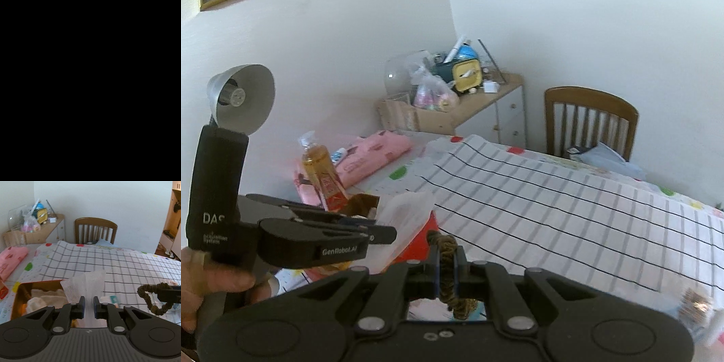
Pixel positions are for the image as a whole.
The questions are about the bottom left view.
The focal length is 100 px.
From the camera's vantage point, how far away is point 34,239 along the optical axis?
22.24 inches

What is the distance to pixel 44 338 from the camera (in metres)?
0.046

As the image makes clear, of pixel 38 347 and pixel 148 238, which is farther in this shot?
pixel 148 238

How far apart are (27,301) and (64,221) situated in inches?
41.47

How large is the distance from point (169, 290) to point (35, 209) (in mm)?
1113

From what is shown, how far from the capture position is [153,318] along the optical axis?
0.062 m

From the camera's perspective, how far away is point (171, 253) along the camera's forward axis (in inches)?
82.09

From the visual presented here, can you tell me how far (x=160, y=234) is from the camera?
1.143 m

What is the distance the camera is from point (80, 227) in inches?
43.27

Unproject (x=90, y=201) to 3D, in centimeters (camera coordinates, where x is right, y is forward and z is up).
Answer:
(0.1, 92.6, 75.0)

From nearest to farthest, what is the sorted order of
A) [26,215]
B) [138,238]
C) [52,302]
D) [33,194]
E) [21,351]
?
[21,351] < [52,302] < [26,215] < [33,194] < [138,238]

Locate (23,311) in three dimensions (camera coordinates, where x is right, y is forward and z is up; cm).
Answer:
(-20.6, 25.3, -12.1)

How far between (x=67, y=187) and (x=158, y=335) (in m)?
1.227

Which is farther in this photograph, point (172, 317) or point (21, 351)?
point (172, 317)

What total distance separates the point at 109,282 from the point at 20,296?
31.2 cm

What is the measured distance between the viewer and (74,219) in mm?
1061

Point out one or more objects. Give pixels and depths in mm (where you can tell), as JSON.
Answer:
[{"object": "folded pink cloth", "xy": [10, 259], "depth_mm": 421}, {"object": "brown scrunchie", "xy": [152, 299]}, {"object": "red box", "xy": [20, 292], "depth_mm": 261}, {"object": "bench", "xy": [131, 267], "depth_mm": 461}, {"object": "wooden chair", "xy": [95, 229], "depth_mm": 1102}]

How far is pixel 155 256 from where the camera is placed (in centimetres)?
56.6
